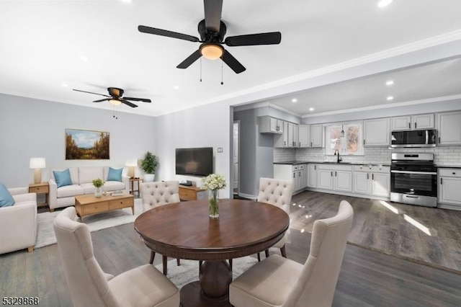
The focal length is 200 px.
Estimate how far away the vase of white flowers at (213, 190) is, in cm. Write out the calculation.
Edge pixels: (209, 174), (218, 216)
Actual size ≈ 37.3 cm
Size in the image = sqrt((218 - 209)^2 + (216 - 174)^2) = 43 px
Depth = focal length * actual size / size in the image = 200 * 37.3 / 43 = 173.5 cm
